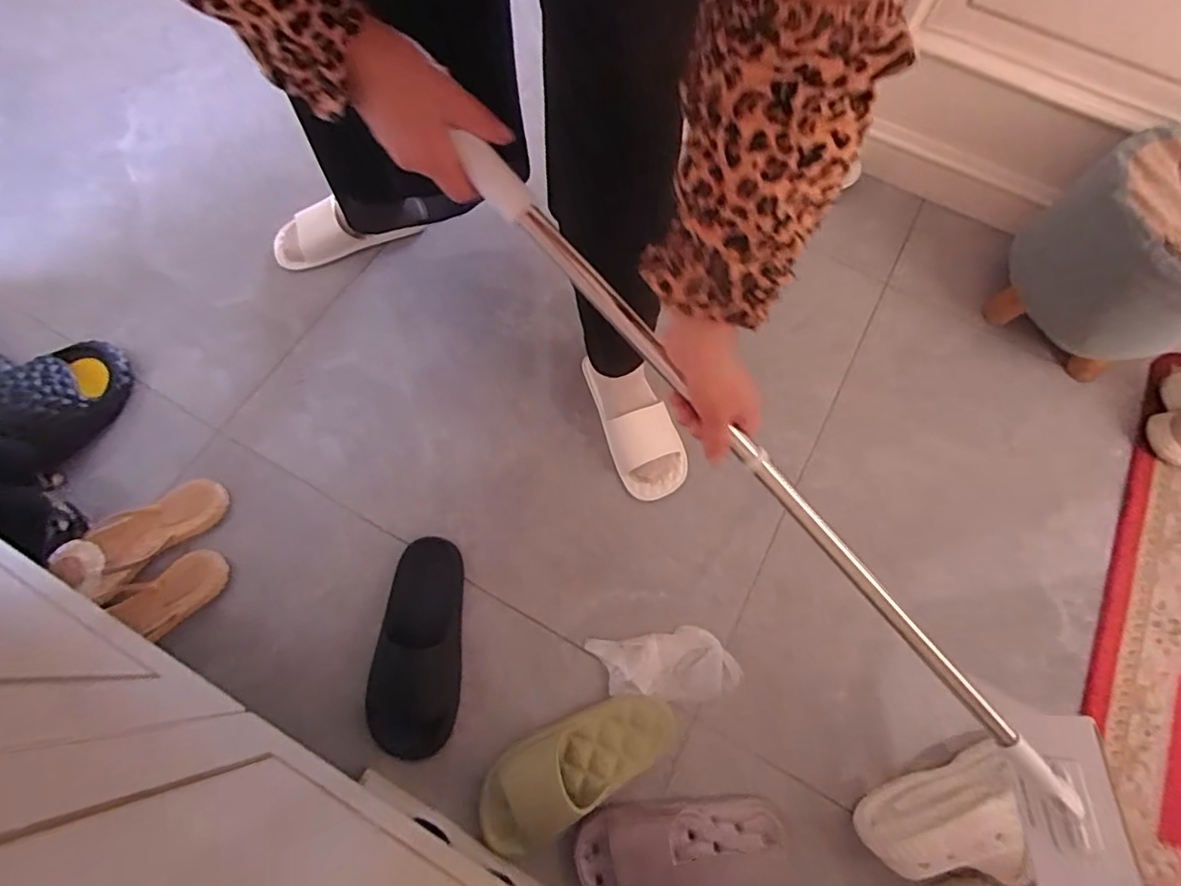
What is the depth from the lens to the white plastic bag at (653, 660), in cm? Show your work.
Opposite edges: (608, 685), (740, 667)
Real span across the line of sight ~ 17.7 cm
Apparent span = sqrt((740 - 608)**2 + (685 - 667)**2) = 133 px
Focal length ~ 570 px
Depth = focal length * real span / apparent span = 570 * 17.7 / 133 = 75.9 cm
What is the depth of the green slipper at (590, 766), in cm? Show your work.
Opposite edges: (482, 840), (666, 701)
Real span across the line of sight ~ 27.9 cm
Apparent span = sqrt((666 - 482)**2 + (840 - 701)**2) = 231 px
Depth = focal length * real span / apparent span = 570 * 27.9 / 231 = 68.8 cm
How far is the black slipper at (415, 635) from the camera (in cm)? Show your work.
Opposite edges: (418, 538), (413, 761)
Real span across the line of sight ~ 29.1 cm
Apparent span = sqrt((418 - 413)**2 + (761 - 538)**2) = 223 px
Depth = focal length * real span / apparent span = 570 * 29.1 / 223 = 74.4 cm
